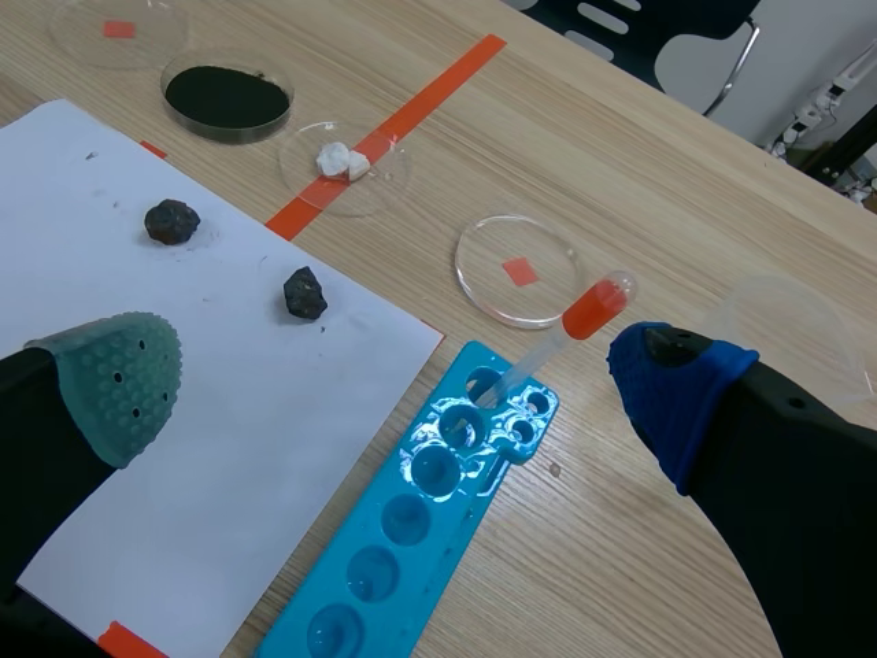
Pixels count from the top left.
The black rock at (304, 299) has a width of 2.1 centimetres.
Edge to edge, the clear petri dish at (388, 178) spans 8.9 centimetres.
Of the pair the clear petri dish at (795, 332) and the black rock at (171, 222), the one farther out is the clear petri dish.
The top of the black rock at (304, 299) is 1.8 centimetres above the tabletop.
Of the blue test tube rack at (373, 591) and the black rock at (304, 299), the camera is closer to the blue test tube rack.
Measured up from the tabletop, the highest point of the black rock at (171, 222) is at 1.8 centimetres.
